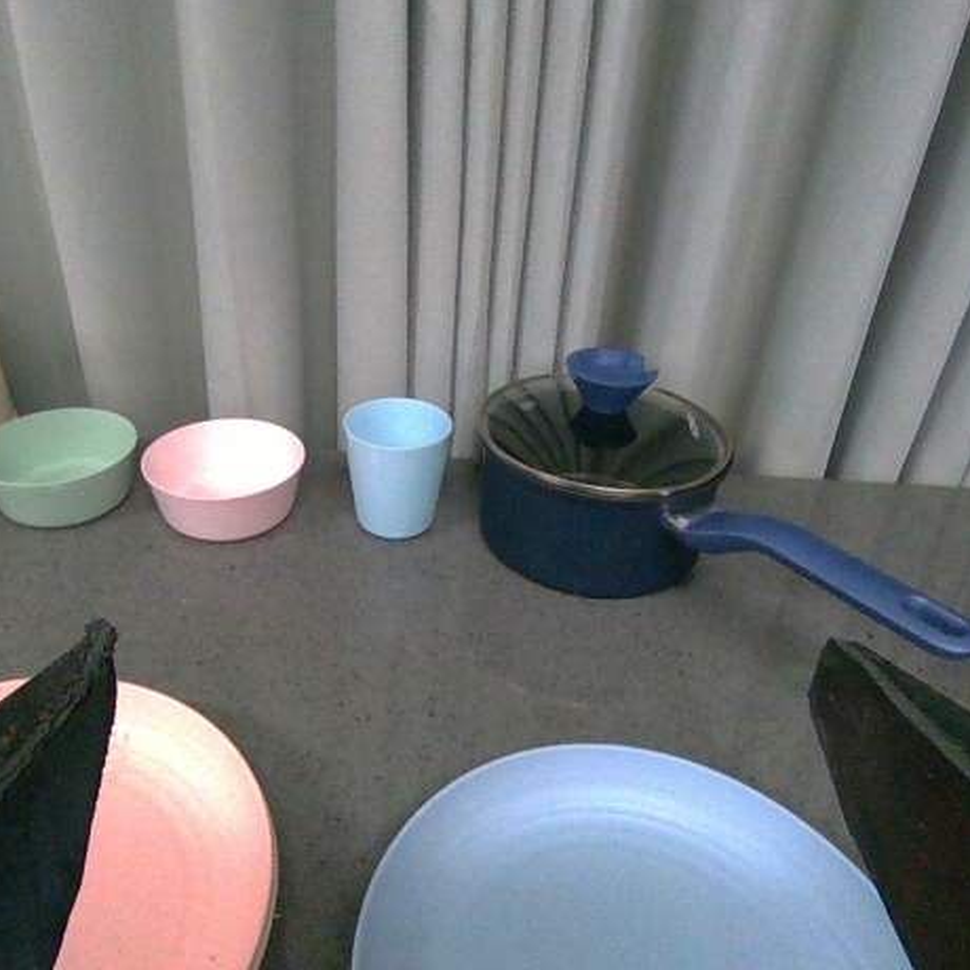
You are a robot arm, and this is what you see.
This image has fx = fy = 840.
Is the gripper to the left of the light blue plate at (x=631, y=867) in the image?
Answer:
yes
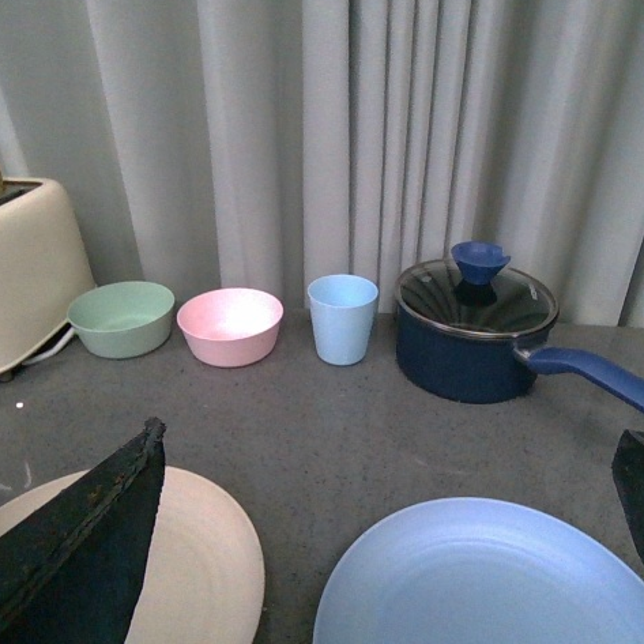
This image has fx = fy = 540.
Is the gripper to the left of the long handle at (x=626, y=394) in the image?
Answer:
yes
